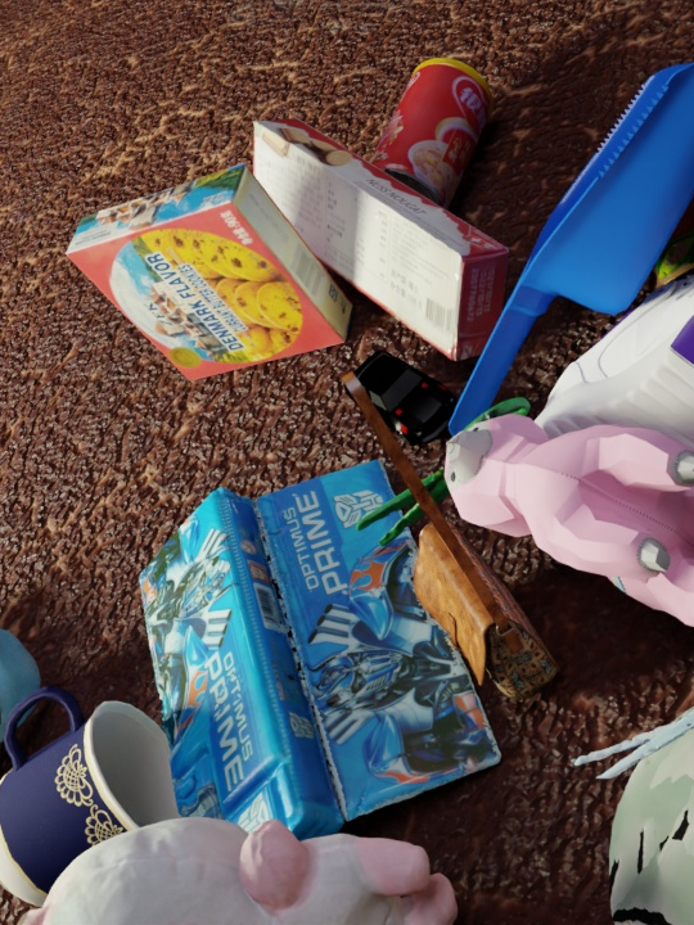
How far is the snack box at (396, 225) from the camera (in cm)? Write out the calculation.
Endpoints: (253, 156), (500, 312)
Actual span ≈ 20.2 cm
Span in pixels = √((500 − 253)² + (312 − 156)²) = 292 px
Focal length ≈ 1180 px
Distance = focal length × actual span ÷ span in pixels = 1180 × 20.2 ÷ 292 = 81.6 cm
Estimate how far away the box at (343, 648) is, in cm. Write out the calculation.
Endpoints: (220, 489), (355, 819)
Actual span ≈ 19.7 cm
Span in pixels = √((355 − 220)² + (819 − 489)²) = 357 px
Distance = focal length × actual span ÷ span in pixels = 1180 × 19.7 ÷ 357 = 65.1 cm
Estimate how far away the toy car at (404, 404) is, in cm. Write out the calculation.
Endpoints: (363, 363), (448, 435)
Actual span ≈ 7.1 cm
Span in pixels = √((448 − 363)² + (435 − 363)²) = 111 px
Distance = focal length × actual span ÷ span in pixels = 1180 × 7.1 ÷ 111 = 75.5 cm
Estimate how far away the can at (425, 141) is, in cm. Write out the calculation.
Endpoints: (467, 64), (409, 186)
Actual span ≈ 10.1 cm
Span in pixels = √((467 − 409)² + (186 − 64)²) = 135 px
Distance = focal length × actual span ÷ span in pixels = 1180 × 10.1 ÷ 135 = 88.3 cm
